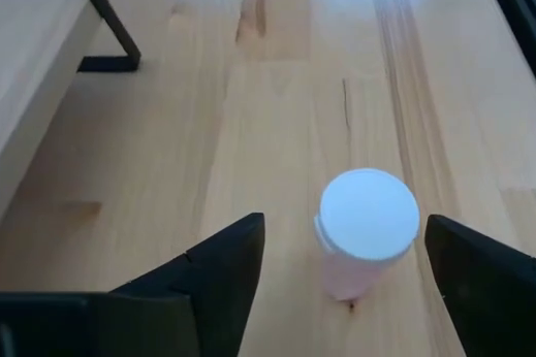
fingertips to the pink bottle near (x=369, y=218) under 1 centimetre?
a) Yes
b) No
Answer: b
